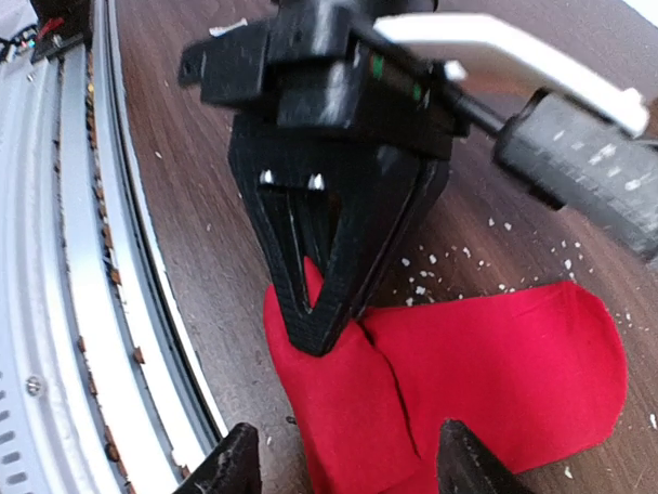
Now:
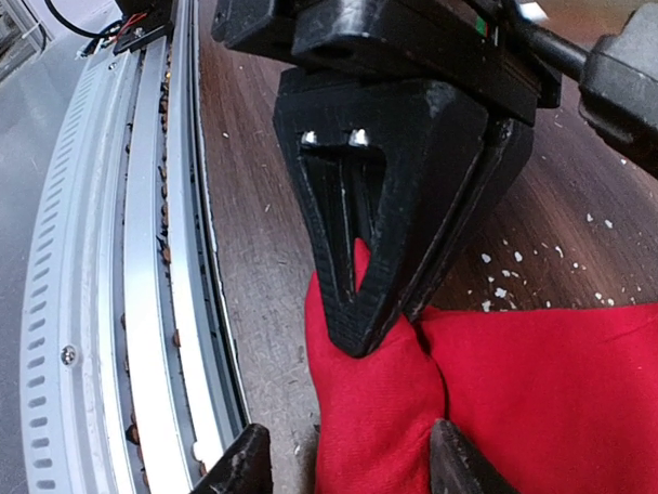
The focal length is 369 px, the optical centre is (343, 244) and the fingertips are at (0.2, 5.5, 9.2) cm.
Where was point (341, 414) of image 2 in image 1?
[321, 404]
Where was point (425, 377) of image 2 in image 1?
[378, 365]
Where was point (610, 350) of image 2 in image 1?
[518, 324]
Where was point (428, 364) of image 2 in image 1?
[377, 354]
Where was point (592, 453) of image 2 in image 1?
[514, 405]
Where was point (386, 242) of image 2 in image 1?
[341, 263]
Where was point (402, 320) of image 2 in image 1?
[350, 321]
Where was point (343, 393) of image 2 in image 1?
[317, 387]
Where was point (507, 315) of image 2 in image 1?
[432, 308]
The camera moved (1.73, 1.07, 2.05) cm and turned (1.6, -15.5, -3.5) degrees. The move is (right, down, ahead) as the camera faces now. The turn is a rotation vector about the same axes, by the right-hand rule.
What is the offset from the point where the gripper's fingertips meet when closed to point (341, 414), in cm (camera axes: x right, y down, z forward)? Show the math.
Match in image 1: (321, 404)
Lens distortion: too large to triangulate
Depth by eye ≈ 9.4 cm
Right of the camera ≈ -0.1 cm
Down from the camera ≈ 4.7 cm
Offset = (right, down, depth) - fingertips = (-0.1, 4.7, 9.4) - (0.2, 5.5, 9.2) = (-0.3, -0.8, 0.2) cm
Between the fingers? maybe
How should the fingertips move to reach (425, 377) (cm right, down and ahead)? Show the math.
Match in image 1: (378, 365)
Lens distortion: too large to triangulate
Depth by eye ≈ 10.0 cm
Right of the camera ≈ 2.4 cm
Down from the camera ≈ 3.8 cm
Offset = (right, down, depth) - fingertips = (2.4, 3.8, 10.0) - (0.2, 5.5, 9.2) = (2.2, -1.7, 0.8) cm
Between the fingers? maybe
